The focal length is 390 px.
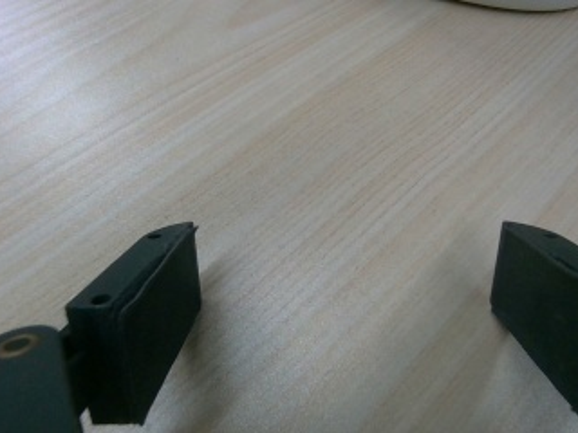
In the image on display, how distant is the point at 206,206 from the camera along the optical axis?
0.12 m

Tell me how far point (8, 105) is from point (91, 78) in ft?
0.10

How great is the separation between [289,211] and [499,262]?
0.06 metres

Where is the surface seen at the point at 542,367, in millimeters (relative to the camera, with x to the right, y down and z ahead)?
(49, 29, 72)

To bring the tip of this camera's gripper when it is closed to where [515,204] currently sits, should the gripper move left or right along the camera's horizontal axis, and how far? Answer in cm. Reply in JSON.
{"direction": "right", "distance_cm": 5.2}

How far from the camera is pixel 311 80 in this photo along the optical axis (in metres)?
0.14

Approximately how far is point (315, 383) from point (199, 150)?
0.264 feet

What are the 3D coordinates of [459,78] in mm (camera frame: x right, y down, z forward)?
(65, -52, 143)

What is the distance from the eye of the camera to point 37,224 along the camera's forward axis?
0.12 meters

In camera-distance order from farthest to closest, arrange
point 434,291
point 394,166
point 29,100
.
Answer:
point 29,100
point 394,166
point 434,291

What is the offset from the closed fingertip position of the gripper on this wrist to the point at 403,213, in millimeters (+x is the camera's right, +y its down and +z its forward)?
(17, -8, 3)

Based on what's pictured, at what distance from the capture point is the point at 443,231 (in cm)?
11.2

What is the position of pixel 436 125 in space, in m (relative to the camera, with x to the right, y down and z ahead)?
(0.051, -0.032, 0.132)

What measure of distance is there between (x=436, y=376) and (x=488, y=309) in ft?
0.08

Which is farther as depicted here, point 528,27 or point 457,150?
point 528,27

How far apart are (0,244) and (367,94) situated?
125 mm

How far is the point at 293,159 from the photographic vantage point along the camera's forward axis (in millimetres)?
128

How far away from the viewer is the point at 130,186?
126 millimetres

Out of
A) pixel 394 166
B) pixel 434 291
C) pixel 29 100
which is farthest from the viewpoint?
pixel 29 100

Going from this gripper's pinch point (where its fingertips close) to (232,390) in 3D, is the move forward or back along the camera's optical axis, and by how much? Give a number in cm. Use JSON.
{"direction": "back", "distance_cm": 1.8}

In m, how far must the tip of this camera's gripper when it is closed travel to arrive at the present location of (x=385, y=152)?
0.04

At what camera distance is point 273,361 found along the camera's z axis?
0.321 feet

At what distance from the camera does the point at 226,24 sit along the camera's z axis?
16.3cm

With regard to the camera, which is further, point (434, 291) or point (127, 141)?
point (127, 141)

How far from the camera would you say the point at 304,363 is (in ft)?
0.32

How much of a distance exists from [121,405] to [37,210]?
3.24 inches

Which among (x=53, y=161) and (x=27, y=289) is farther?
(x=53, y=161)
